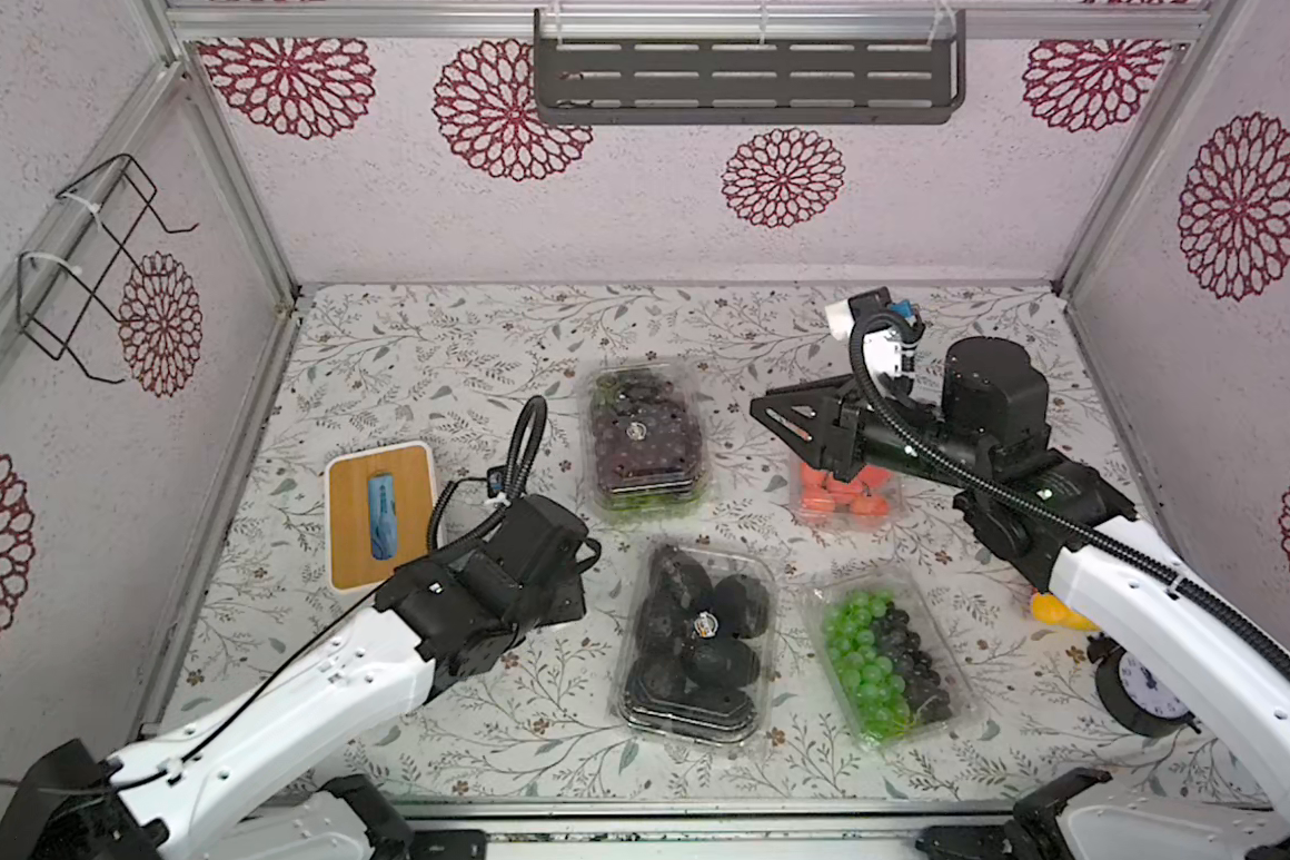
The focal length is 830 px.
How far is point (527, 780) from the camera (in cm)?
81.1
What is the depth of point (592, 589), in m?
0.940
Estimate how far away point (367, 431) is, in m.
1.074
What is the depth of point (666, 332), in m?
1.189
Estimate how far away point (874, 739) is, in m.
0.769
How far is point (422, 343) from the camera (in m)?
1.176
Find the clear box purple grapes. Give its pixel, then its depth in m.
(646, 430), 0.969 m
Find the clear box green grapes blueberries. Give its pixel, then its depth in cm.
(894, 670), 83.2 cm
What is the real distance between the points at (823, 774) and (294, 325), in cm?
92.9
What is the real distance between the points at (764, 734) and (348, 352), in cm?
74.4
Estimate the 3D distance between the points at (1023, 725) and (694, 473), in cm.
42.8
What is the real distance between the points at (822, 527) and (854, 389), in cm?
36.9
